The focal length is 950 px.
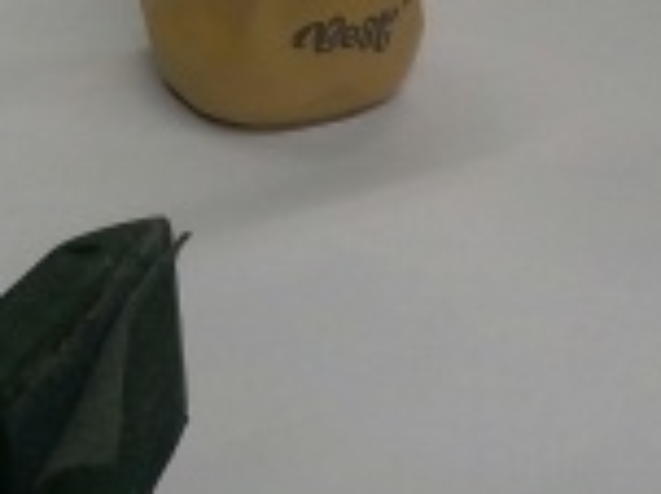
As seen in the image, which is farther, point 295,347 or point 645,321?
point 645,321

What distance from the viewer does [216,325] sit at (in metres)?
0.224

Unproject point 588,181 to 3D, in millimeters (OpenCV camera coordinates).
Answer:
(81, -21, 291)

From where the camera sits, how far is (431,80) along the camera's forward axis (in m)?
0.323

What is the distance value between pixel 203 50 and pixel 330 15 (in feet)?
0.120

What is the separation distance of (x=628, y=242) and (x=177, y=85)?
0.456 ft

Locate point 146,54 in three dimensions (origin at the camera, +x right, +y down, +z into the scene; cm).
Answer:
(-5.8, -6.1, 30.9)

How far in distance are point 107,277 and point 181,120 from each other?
0.201 metres

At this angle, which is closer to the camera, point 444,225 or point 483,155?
point 444,225

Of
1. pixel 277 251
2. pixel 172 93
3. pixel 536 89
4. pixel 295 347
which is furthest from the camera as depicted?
pixel 536 89

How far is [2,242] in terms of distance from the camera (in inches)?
9.22

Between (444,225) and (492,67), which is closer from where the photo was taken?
(444,225)

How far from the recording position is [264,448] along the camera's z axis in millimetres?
200

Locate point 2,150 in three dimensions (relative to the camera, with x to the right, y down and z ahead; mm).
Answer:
(-86, -26, 260)

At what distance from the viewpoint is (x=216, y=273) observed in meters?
0.237

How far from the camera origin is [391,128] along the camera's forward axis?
11.67 inches

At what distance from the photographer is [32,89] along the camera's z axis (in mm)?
283

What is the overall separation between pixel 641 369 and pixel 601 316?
0.062 ft

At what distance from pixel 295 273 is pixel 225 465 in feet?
0.199

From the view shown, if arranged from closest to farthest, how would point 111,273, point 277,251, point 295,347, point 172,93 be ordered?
point 111,273 → point 295,347 → point 277,251 → point 172,93

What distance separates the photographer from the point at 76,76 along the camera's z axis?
292mm

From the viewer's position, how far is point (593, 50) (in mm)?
360

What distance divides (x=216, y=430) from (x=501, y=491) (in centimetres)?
6.1
